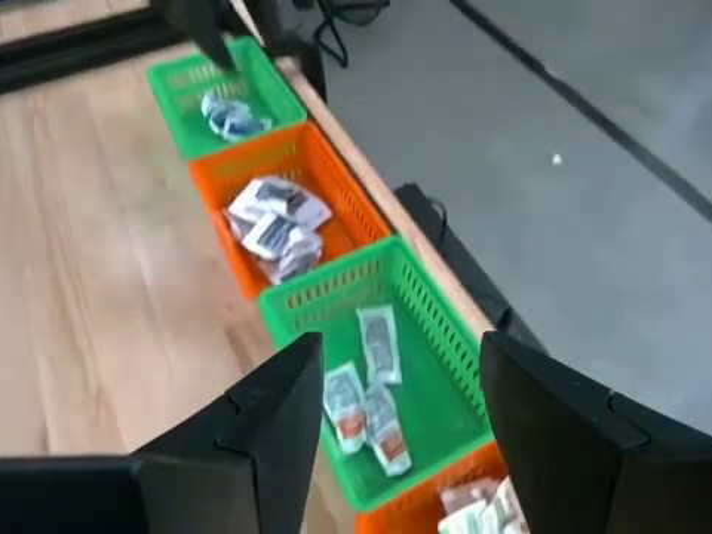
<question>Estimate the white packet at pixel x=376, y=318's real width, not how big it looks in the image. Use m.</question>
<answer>That'd be about 0.026 m.</answer>
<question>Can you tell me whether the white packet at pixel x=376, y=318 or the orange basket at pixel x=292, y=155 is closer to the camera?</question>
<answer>The white packet is nearer.</answer>
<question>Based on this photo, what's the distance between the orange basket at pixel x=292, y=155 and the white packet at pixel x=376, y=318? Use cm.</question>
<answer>Approximately 17.3 cm.</answer>
